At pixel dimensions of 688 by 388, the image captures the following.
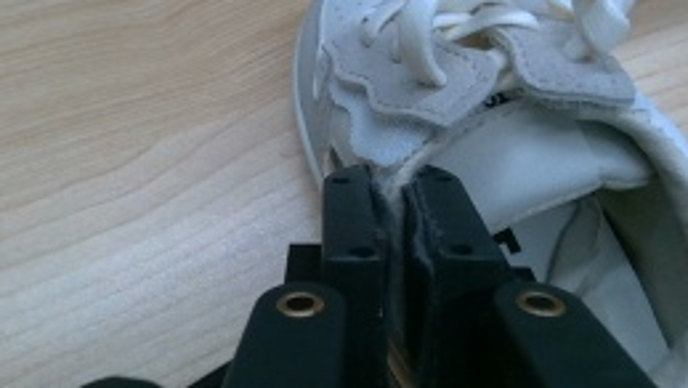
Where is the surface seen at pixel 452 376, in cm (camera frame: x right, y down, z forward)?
(1.5, 2.5, 8.2)

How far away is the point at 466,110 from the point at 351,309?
1.85 inches

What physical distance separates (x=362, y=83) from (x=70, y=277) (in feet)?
0.317

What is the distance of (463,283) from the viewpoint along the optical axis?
7.8cm

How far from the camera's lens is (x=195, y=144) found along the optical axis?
6.91 inches

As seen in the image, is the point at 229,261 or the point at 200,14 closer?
the point at 229,261

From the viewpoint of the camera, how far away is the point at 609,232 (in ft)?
0.453

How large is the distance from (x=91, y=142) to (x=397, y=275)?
0.394 feet

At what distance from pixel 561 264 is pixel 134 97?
0.136 m

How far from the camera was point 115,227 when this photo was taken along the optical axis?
0.535ft

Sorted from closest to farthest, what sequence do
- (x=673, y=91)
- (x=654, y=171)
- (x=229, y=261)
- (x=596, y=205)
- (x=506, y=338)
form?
(x=506, y=338)
(x=654, y=171)
(x=596, y=205)
(x=229, y=261)
(x=673, y=91)

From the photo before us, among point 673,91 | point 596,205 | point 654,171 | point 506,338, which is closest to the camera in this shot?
point 506,338

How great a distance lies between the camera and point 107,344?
14.9cm

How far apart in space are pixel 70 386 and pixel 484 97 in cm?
12.2

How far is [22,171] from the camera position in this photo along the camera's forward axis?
170mm

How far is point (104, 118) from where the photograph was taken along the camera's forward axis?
0.588ft

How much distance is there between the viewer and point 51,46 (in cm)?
19.1

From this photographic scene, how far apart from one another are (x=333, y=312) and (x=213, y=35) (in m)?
0.148

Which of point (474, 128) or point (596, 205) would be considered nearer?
point (474, 128)

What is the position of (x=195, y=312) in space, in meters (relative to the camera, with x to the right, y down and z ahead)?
(-0.040, 0.031, 0.153)

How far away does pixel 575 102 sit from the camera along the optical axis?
10.4cm

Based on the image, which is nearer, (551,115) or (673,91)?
(551,115)

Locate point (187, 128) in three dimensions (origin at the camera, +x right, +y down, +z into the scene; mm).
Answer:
(-49, -20, 178)
